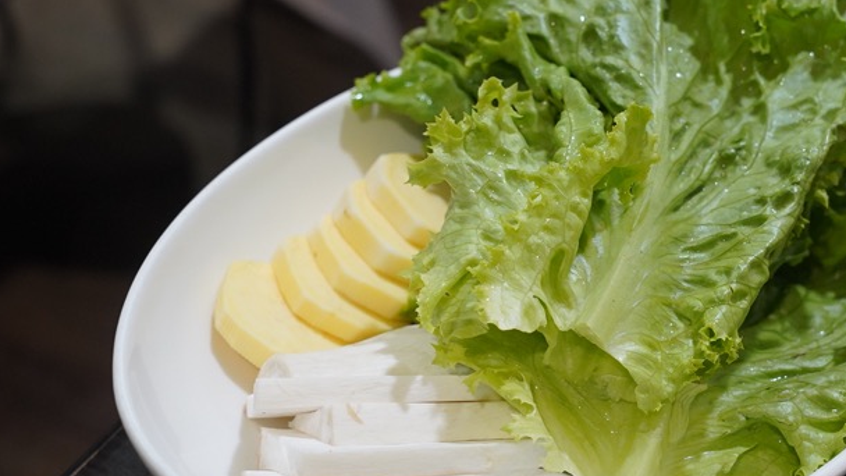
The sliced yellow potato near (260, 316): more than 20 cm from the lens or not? Yes
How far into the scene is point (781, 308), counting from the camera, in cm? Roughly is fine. 45 cm
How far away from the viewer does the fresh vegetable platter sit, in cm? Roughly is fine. 43 cm
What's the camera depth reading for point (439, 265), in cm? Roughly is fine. 41 cm
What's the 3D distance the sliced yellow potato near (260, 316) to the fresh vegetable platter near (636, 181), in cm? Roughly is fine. 10 cm
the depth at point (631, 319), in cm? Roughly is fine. 41 cm
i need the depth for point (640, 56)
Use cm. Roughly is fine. 46 cm
